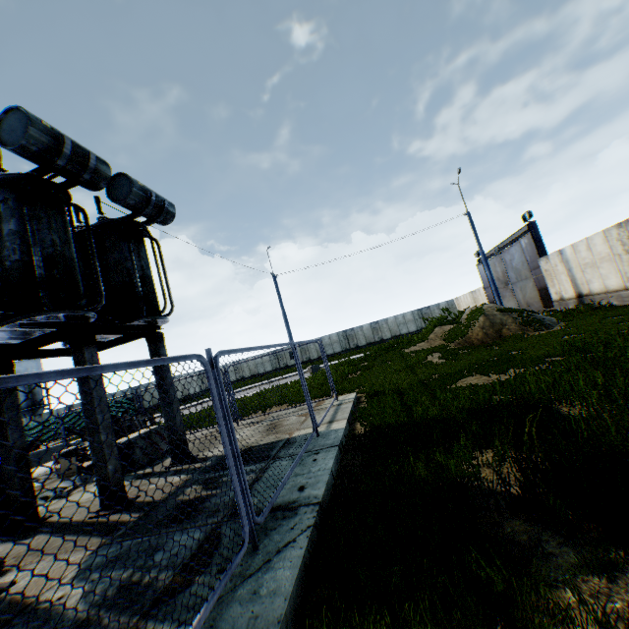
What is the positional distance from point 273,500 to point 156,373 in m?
5.65

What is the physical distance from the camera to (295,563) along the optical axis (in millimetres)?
2965

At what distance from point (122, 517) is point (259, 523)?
3.48 m

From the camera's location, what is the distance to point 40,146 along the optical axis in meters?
5.82

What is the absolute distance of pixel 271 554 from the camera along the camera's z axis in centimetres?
320

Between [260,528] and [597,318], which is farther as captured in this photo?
[597,318]

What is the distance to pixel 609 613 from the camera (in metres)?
1.95

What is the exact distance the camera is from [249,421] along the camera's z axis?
1162 centimetres

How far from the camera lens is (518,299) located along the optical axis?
994 inches

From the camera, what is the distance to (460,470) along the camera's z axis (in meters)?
3.97

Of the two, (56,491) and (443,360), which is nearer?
(56,491)

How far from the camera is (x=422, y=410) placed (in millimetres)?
6641

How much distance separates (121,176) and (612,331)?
1396 cm

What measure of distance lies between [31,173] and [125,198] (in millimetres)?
1929

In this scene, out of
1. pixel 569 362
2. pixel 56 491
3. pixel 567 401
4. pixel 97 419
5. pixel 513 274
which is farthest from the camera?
pixel 513 274

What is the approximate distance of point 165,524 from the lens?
465 cm

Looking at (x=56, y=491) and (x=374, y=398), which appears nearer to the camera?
(x=56, y=491)

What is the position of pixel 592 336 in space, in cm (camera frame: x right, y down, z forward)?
(803, 64, 910)

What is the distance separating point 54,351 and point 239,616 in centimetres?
821

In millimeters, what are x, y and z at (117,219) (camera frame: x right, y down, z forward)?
(-5213, -2509, 8320)

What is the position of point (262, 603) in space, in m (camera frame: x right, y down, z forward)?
(-0.42, 2.37, 2.58)

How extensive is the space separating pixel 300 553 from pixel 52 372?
2.75 metres

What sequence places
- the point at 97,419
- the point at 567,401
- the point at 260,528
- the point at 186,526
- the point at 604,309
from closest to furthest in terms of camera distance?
the point at 260,528
the point at 186,526
the point at 567,401
the point at 97,419
the point at 604,309
